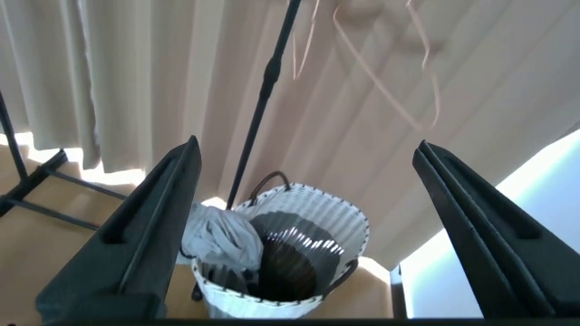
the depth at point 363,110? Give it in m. 0.869
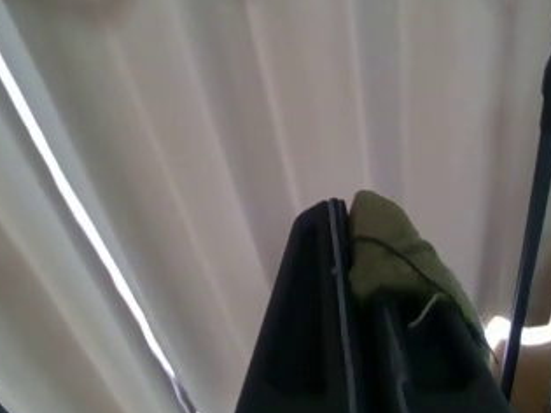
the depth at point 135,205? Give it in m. 0.796
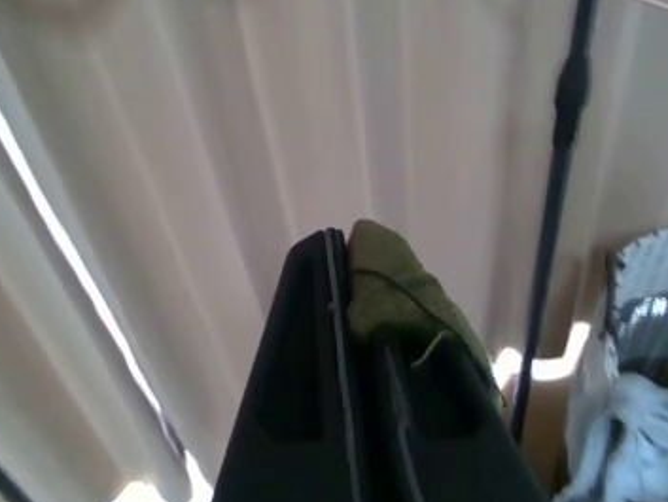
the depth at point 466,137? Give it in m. 0.893
